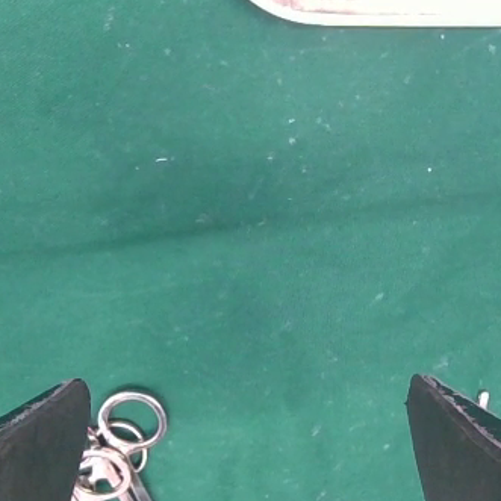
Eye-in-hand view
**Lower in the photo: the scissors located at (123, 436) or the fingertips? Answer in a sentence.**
In the photo, the scissors located at (123, 436) appears lower than the fingertips.

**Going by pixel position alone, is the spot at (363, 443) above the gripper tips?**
No.

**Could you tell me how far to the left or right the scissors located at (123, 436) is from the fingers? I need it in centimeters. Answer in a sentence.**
With respect to the gripper tips, the lateral displacement of the scissors located at (123, 436) is 5.8 cm left.

